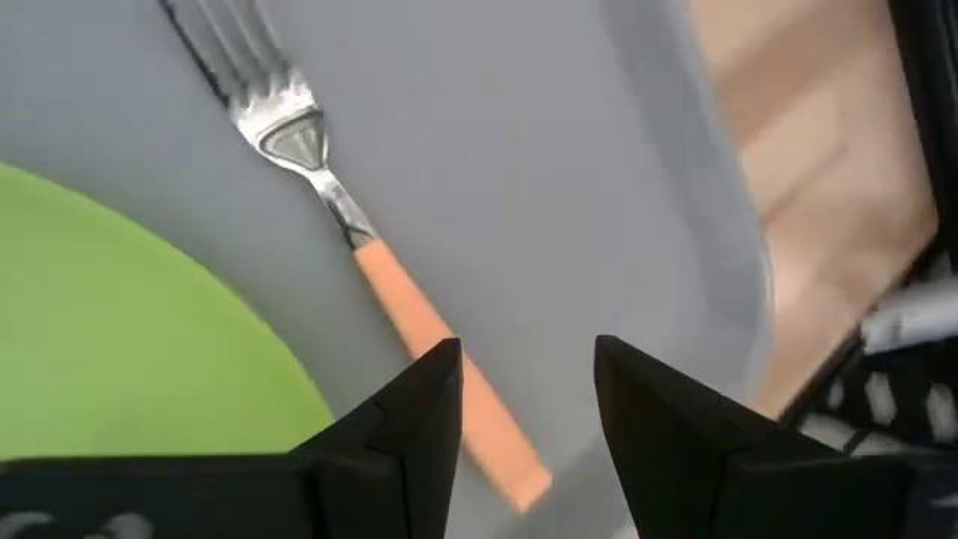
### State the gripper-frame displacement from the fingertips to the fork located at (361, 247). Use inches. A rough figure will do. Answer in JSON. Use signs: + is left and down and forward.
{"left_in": 2, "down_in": 0, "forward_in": 2}

